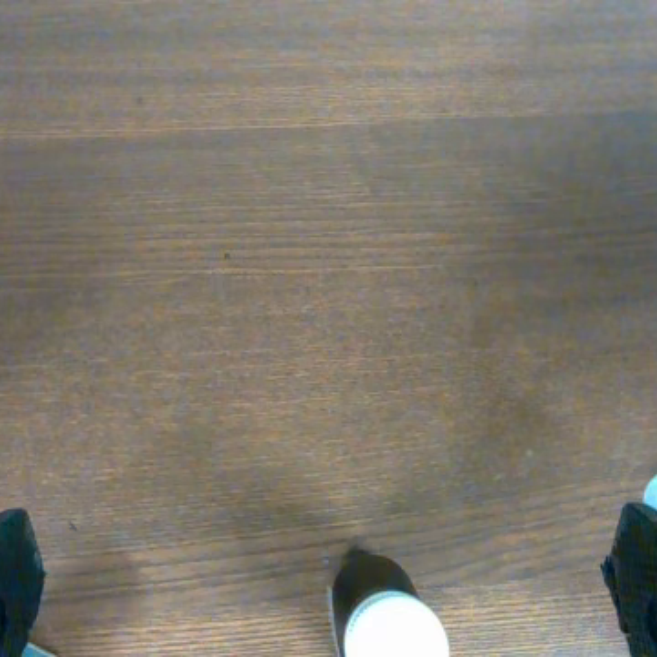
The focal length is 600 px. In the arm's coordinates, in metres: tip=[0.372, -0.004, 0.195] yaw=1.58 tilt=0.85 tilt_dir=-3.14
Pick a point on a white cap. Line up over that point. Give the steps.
White cap: at (395, 626)
Going straight down, the gripper lands at: (323, 563)
Offset right in the picture ≈ 0.022 m
Offset up in the picture ≈ -0.019 m
Picture right, in the arm's axes = (cos(yaw), sin(yaw)) = (cos(1.58), sin(1.58)) = (-0.009, 1.000)
Picture up, in the arm's axes = (-sin(yaw), cos(yaw)) = (-1.000, -0.009)
Move = offset right × picture right + offset up × picture up = 0.022 × (-0.009, 1.000) + (-0.019) × (-1.000, -0.009) = (0.019, 0.022) m
New position = tip + move = (0.372, -0.004) + (0.019, 0.022) = (0.391, 0.018) m
Length of the move = √(0.019² + 0.022²) = 0.029 m
Lined up before moving (within 0.02 m)? 0.029 ≥ 0.02, so no
